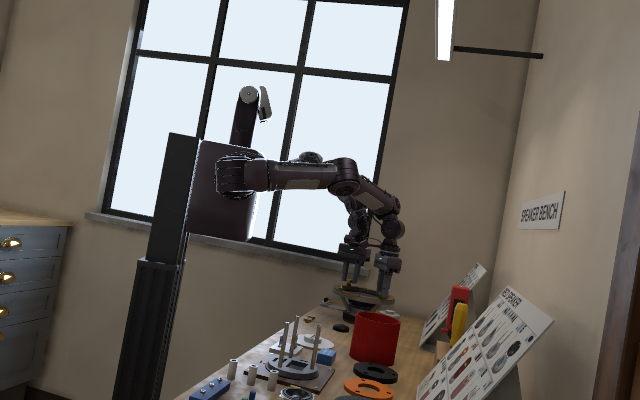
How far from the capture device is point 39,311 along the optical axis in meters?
2.216

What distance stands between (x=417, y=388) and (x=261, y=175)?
62.7cm

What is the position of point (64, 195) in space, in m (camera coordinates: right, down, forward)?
(-1.233, -0.022, 2.348)

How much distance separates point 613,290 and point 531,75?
139.7 centimetres

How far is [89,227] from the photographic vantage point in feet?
7.564

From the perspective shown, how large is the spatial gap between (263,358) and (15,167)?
200.5cm

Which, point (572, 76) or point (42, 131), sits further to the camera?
point (42, 131)

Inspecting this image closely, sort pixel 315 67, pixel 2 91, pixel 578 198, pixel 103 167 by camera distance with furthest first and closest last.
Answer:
pixel 2 91 > pixel 103 167 > pixel 315 67 > pixel 578 198

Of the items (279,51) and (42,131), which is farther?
(42,131)

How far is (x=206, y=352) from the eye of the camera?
2.131 metres

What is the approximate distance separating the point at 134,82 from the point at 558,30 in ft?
6.141

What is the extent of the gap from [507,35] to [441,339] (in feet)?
3.981

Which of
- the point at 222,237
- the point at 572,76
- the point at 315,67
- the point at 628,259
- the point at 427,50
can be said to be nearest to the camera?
the point at 628,259

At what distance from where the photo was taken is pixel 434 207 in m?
1.943

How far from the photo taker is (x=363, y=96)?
210.9 centimetres

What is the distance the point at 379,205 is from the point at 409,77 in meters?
0.733

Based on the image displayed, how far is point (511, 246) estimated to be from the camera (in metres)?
1.560

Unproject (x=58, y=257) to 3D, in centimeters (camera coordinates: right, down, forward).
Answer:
(-122.2, 26.9, 227.3)

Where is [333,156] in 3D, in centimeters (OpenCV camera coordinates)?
(5.9, -19.0, 212.3)

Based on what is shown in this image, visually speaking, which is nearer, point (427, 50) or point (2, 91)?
point (427, 50)

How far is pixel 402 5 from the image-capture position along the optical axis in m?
2.069

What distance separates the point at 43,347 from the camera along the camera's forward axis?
2.276m

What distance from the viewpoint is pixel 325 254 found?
2.077 m
